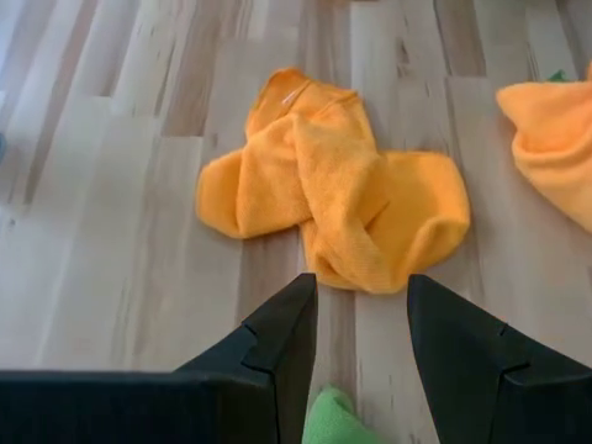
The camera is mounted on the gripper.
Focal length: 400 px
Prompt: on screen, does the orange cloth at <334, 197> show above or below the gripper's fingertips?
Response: In the photo, the orange cloth at <334, 197> is above the gripper's fingertips.

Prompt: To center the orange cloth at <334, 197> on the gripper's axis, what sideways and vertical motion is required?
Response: The gripper should go 8 mm to the left and 21 mm down.

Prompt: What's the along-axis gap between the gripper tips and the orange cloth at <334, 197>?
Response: 170 mm ahead.

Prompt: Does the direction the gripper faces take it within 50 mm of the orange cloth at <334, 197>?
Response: yes

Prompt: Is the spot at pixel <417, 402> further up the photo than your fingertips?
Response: No.

